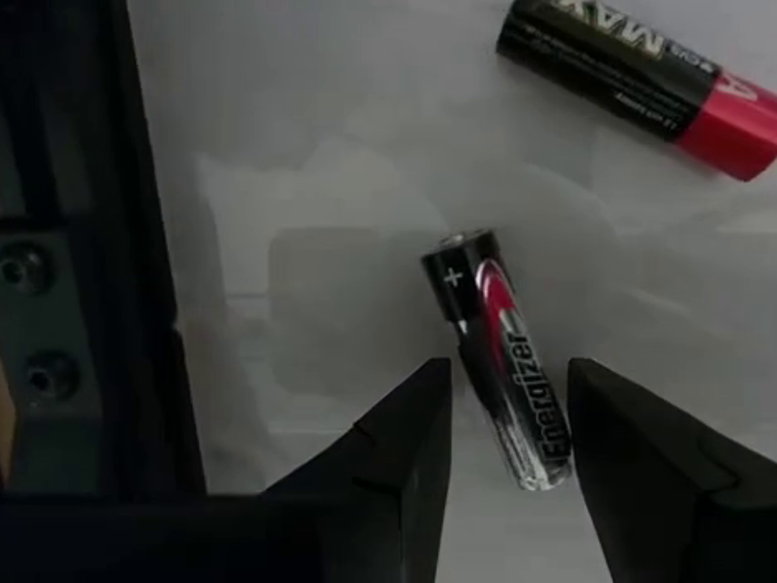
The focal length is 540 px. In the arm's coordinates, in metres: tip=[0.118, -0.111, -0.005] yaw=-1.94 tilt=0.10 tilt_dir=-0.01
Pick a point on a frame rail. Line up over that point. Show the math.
Frame rail: at (20, 269)
Going straight down, the gripper lands at: (505, 383)
Gap right in the image ≈ -0.079 m
Gap up in the image ≈ 0.029 m
Image right, in the arm's axes = (cos(yaw), sin(yaw)) = (cos(-1.94), sin(-1.94)) = (-0.361, -0.933)
Image up, in the arm's axes = (-sin(yaw), cos(yaw)) = (0.933, -0.361)
Move = gap right · image right + gap up · image up = -0.079 · (-0.361, -0.933) + 0.029 · (0.933, -0.361) = (0.056, 0.063) m
New position = tip + move = (0.118, -0.111) + (0.056, 0.063) = (0.174, -0.048) m
Length of the move = √(0.056² + 0.063²) = 0.084 m
Already lined up (within 0.02 m)? 0.084 ≥ 0.02, so no
